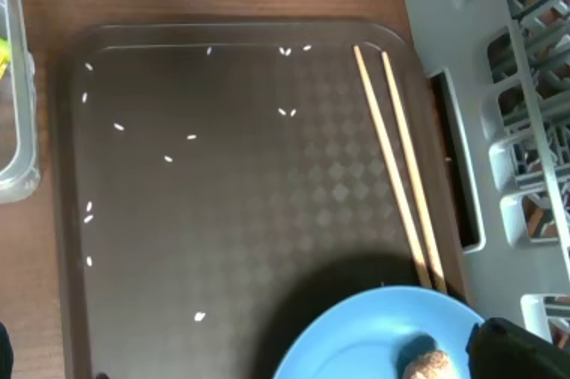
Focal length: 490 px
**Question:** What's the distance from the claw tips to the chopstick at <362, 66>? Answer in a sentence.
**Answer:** I estimate 35.3 centimeters.

